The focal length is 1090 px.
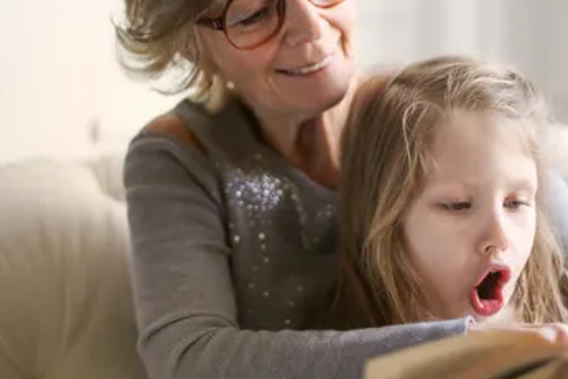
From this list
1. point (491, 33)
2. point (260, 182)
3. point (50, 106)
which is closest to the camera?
point (260, 182)

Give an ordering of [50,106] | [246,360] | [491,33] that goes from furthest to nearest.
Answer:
[491,33], [50,106], [246,360]

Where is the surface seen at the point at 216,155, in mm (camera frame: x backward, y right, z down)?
(-1283, -79, -40)

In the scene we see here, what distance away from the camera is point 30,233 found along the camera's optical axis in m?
1.39

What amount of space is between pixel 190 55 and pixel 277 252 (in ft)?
0.85

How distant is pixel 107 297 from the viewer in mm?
1408

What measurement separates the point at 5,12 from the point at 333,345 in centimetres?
81

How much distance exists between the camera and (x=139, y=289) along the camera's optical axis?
1223 millimetres

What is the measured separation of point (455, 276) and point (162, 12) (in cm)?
45

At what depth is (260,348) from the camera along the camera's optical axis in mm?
1086

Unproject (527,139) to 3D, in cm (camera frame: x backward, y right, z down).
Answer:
(-113, 26, -5)

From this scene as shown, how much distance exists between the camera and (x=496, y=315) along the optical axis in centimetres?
115

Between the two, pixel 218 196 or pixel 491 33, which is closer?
pixel 218 196

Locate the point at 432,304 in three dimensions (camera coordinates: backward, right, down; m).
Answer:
(-1.15, 0.16, 0.12)

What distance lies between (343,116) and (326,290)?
22cm

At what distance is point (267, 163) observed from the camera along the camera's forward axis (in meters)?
1.30

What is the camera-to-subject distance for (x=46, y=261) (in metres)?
1.38

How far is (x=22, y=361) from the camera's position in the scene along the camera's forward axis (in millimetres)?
1351

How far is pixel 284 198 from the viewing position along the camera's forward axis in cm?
129

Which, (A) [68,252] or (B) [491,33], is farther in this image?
(B) [491,33]

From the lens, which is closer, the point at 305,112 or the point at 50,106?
the point at 305,112

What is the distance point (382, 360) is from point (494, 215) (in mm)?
365

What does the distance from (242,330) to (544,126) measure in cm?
40
